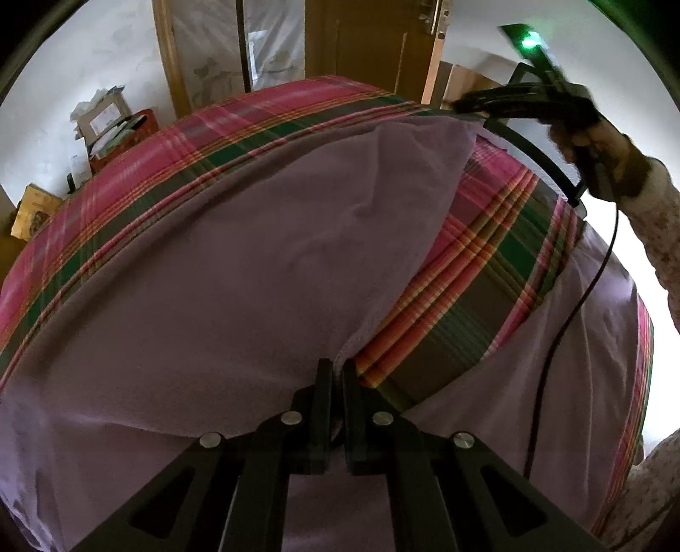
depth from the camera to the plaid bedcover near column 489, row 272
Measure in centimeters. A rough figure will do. That's 17 cm.
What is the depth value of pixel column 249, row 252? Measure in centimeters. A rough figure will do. The depth is 16 cm.
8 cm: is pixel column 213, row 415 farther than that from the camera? yes
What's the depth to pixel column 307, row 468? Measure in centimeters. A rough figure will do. I'd estimate 7 cm.
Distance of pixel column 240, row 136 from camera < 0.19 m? no
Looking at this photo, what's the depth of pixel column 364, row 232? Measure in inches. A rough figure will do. About 7 in from the camera.
